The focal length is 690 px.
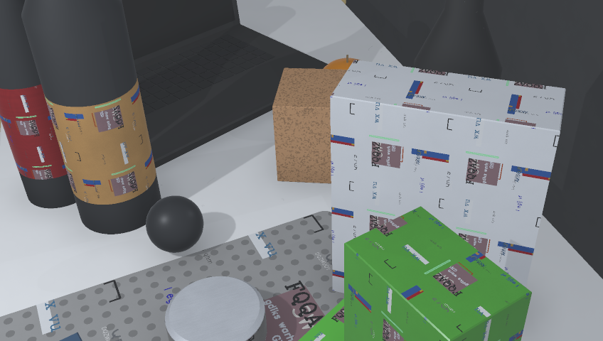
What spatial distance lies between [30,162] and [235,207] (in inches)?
8.64

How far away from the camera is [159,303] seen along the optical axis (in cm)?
64.1

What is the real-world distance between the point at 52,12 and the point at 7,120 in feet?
0.55

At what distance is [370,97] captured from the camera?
1.698ft

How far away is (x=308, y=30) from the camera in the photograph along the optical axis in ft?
3.63

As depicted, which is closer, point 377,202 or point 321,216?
point 377,202

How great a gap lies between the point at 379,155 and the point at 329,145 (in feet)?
0.70

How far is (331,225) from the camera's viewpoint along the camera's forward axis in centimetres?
72.1

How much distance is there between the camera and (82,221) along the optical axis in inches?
29.06

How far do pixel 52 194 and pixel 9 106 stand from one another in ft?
0.37

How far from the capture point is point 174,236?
0.66 m

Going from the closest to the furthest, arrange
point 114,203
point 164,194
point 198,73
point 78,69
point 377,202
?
point 377,202 < point 78,69 < point 114,203 < point 164,194 < point 198,73

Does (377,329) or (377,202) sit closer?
(377,329)

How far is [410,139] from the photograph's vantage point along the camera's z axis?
0.52 meters

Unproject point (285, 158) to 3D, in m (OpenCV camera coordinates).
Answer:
(-0.018, -0.014, 0.765)

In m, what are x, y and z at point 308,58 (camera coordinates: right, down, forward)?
(0.011, -0.162, 1.002)

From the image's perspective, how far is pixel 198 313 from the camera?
0.58 meters
